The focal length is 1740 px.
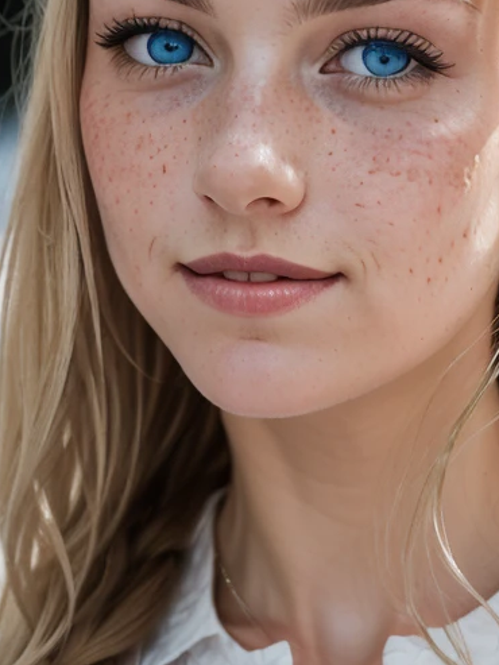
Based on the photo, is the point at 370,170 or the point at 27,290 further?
the point at 27,290

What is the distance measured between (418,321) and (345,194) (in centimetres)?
13

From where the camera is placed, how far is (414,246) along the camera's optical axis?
58.2 inches

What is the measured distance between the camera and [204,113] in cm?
150

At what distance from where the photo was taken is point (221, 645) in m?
1.72

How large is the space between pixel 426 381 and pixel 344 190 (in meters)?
0.26

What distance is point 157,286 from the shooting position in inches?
60.6

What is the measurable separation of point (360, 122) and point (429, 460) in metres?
0.37

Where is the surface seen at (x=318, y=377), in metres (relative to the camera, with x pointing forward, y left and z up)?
(1.49, -0.06, -0.04)

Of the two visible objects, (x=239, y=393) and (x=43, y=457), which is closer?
(x=239, y=393)

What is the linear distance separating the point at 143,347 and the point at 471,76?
0.54 metres

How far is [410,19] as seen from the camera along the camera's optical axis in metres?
1.47

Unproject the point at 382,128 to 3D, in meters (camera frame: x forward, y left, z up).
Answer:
(1.47, -0.11, 0.17)

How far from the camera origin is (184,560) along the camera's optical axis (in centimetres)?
187

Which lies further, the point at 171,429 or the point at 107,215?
the point at 171,429

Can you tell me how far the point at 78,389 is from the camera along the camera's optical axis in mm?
1845

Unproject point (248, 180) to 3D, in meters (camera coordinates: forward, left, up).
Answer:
(1.43, 0.00, 0.12)

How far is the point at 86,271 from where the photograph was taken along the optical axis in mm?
1751

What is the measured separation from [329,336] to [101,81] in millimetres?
331

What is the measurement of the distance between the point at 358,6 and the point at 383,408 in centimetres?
38

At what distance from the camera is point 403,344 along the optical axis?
1508 mm
